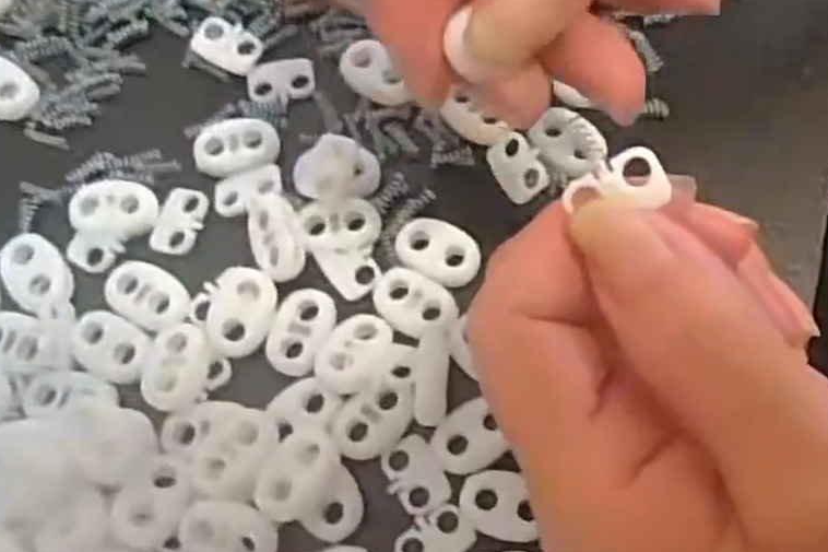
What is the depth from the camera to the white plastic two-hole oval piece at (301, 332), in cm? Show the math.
Edge pixels: (320, 290), (277, 371)
True size across the line of sight ≈ 2.3 cm
Size in the image = sqrt((320 - 277)^2 + (371 - 290)^2) = 92 px
Focal length ≈ 870 px
Depth = focal length * true size / size in the image = 870 * 2.3 / 92 = 21.7 cm
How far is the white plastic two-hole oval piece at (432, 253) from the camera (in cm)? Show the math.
Edge pixels: (398, 231), (478, 273)
True size across the line of sight ≈ 2.3 cm
Size in the image = sqrt((478 - 398)^2 + (273 - 231)^2) = 90 px
Depth = focal length * true size / size in the image = 870 * 2.3 / 90 = 22.2 cm
